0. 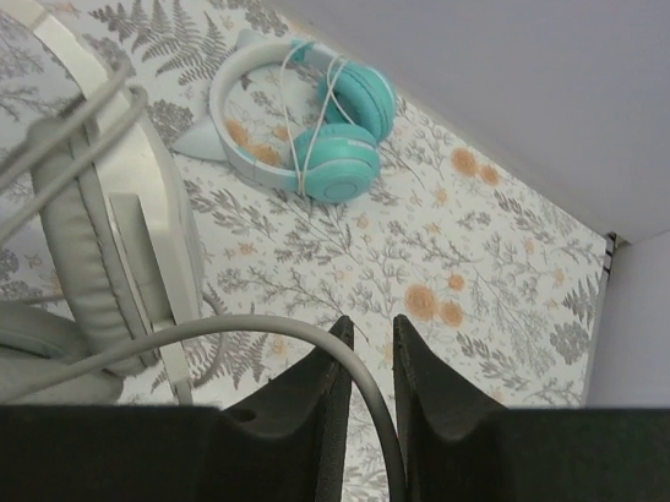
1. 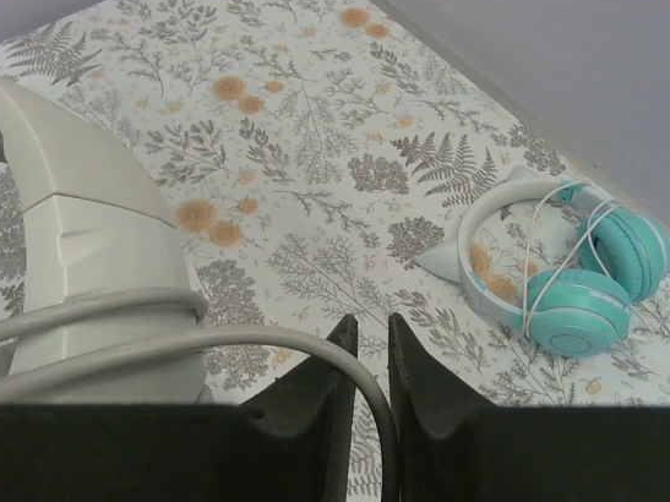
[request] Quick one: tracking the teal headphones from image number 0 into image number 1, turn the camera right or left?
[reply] right
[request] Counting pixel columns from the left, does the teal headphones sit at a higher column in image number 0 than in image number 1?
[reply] no
